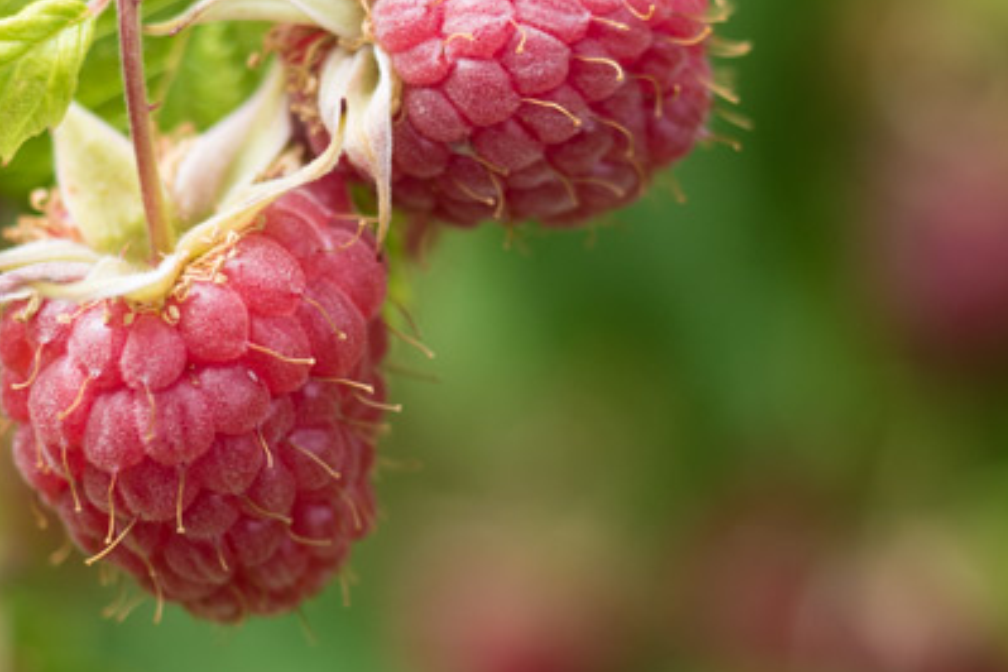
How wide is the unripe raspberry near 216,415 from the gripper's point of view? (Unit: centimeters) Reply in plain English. 2 centimetres, roughly.
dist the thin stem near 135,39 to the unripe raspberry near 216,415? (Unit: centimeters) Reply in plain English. My estimate is 2 centimetres.
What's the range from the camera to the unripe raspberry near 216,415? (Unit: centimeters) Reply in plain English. 13 centimetres from the camera.
